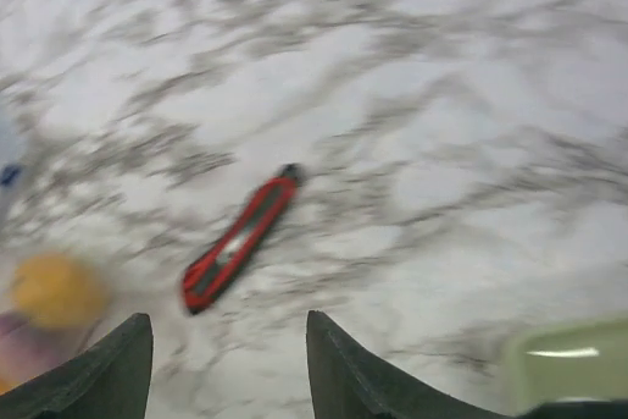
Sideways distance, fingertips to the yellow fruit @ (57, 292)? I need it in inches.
left: 6.0 inches

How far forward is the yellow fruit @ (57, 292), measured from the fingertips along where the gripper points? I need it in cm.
16.2 centimeters

